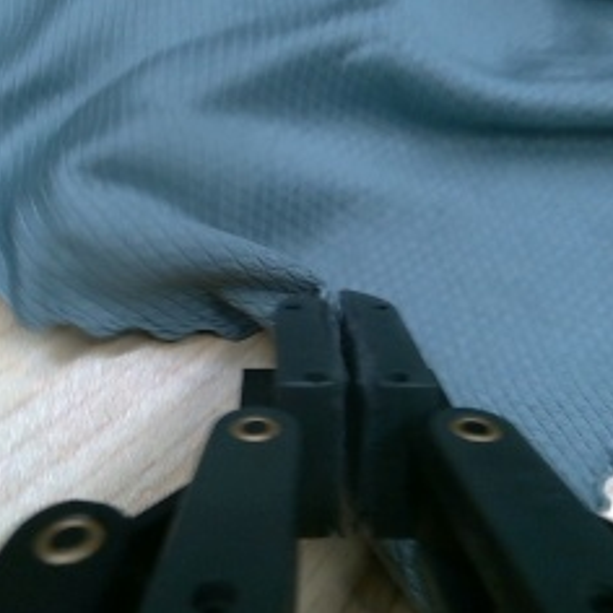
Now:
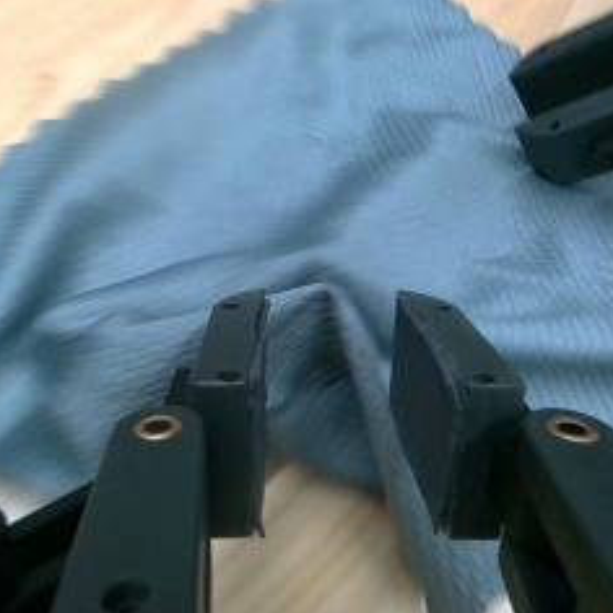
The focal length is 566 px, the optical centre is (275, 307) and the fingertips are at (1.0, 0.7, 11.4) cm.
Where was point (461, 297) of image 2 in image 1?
[507, 71]
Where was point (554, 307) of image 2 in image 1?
[599, 68]
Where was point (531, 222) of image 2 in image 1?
[573, 23]
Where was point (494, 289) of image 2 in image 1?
[540, 65]
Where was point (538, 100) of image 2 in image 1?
out of view
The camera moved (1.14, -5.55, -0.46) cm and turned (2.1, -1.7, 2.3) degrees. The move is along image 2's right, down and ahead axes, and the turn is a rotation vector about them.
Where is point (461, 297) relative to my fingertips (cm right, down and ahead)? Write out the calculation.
In image 1: (507, 71)
Lens distortion: small
Without the rotation = (507, 71) rotated by (-2.1, 1.7, -2.3) degrees = (514, 83)
Disparity in y = 83 − 297 = -214 px
Pixels from centre = 83 − 307 = -224 px
Depth = (focal length × move down − pixels from centre × move ahead) ÷ disparity = (566 × (-5.55) − (-224) × (-0.46)) ÷ (-214) = (-3141.3 − 103.04) ÷ (-214) = -3244.34 ÷ (-214) = 15.2 cm
Right of the camera = (x − centre x) × depth ÷ focal length = (461 − 275) × 15.2 ÷ 566 = 5.0 cm
Down from the camera = (y − centre y) × depth ÷ focal length = (297 − 307) × 15.2 ÷ 566 = -0.3 cm
From the fingertips = (right, down, depth) − fingertips = (5.0, -0.3, 15.2) − (1.0, 0.7, 11.4) = (4.0, -1.0, 3.8) cm
Between the fingers? no
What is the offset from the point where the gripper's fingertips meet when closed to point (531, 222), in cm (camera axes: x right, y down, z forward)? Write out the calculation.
In image 1: (573, 23)
Lens distortion: small
Without the rotation = (573, 23) rotated by (-2.1, 1.7, -2.3) degrees = (578, 32)
Disparity in y = 32 − 222 = -190 px
Pixels from centre = 32 − 307 = -275 px
Depth = (focal length × move down − pixels from centre × move ahead) ÷ disparity = (566 × (-5.55) − (-275) × (-0.46)) ÷ (-190) = (-3141.3 − 126.5) ÷ (-190) = -3267.8 ÷ (-190) = 17.2 cm
Right of the camera = (x − centre x) × depth ÷ focal length = (531 − 275) × 17.2 ÷ 566 = 7.8 cm
Down from the camera = (y − centre y) × depth ÷ focal length = (222 − 307) × 17.2 ÷ 566 = -2.6 cm
From the fingertips = (right, down, depth) − fingertips = (7.8, -2.6, 17.2) − (1.0, 0.7, 11.4) = (6.8, -3.3, 5.8) cm
Between the fingers? no
